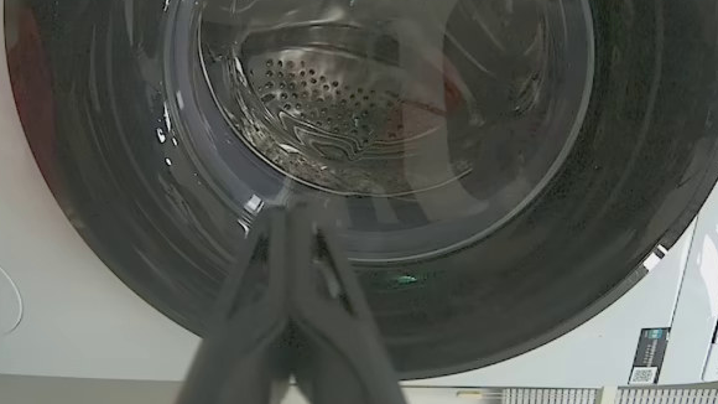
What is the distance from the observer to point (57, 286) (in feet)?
1.647

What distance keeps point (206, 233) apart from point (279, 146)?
83 mm

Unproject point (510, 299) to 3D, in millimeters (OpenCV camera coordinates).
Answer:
(105, 66, 446)

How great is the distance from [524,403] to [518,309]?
113.0 cm

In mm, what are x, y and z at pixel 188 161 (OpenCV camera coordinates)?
(-121, -28, 425)

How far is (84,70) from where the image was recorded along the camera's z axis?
0.359m

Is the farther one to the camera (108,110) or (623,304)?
(623,304)

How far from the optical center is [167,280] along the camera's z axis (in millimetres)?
430

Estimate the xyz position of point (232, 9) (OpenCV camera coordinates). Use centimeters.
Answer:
(-8.7, -13.1, 39.7)

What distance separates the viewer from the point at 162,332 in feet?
1.718

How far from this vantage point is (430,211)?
1.513 feet

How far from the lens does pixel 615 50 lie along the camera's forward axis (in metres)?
0.376

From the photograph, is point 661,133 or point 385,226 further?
point 385,226

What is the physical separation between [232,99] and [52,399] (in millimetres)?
589

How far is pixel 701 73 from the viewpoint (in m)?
0.357

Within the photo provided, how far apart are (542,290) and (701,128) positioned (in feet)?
0.482

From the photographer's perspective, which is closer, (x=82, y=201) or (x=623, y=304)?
(x=82, y=201)

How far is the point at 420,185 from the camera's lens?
18.03 inches

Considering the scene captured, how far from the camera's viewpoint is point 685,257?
0.462 metres

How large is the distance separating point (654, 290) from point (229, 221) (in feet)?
1.047

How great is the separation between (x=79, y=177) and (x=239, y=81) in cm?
12.7
